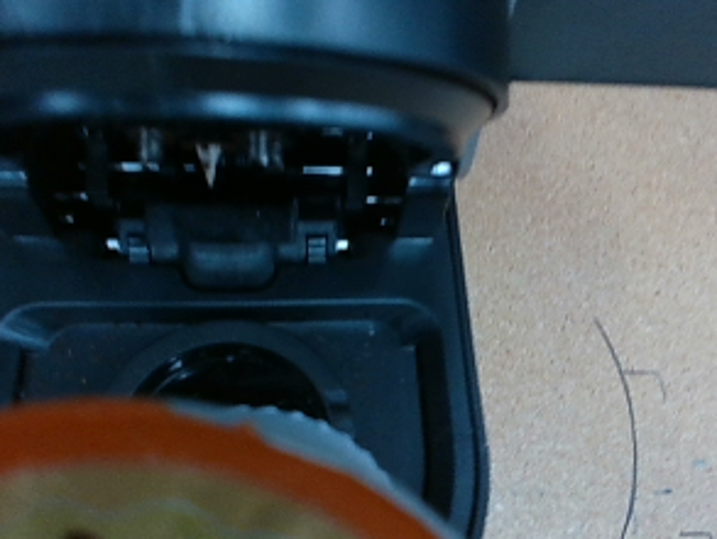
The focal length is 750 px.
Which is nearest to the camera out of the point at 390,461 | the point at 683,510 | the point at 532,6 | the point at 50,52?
the point at 50,52

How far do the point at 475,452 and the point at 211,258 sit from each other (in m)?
0.076

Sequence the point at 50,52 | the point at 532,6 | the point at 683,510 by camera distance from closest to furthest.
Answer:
the point at 50,52 → the point at 683,510 → the point at 532,6

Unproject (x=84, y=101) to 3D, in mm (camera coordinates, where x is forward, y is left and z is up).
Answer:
(95, 34, 21)

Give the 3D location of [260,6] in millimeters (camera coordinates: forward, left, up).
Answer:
(89, 12, 31)

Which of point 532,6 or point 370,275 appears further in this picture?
point 532,6

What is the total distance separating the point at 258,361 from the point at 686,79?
0.501m

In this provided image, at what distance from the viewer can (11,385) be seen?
17.1 centimetres

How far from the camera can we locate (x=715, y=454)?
457 mm

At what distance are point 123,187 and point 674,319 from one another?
40.9 cm

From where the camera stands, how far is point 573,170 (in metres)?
0.538

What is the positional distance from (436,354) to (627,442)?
319 mm

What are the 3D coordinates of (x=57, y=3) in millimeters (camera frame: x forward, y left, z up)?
(88, 35, 31)

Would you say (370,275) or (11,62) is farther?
(370,275)

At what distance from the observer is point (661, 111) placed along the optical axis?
570mm

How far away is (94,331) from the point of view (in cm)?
18.3

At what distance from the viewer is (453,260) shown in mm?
192

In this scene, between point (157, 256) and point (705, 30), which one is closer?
point (157, 256)

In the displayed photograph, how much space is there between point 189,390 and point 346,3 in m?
0.122

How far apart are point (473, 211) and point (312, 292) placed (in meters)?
0.346

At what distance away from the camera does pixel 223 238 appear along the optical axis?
0.519ft

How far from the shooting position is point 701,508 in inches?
17.41

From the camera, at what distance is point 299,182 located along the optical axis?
0.621 ft
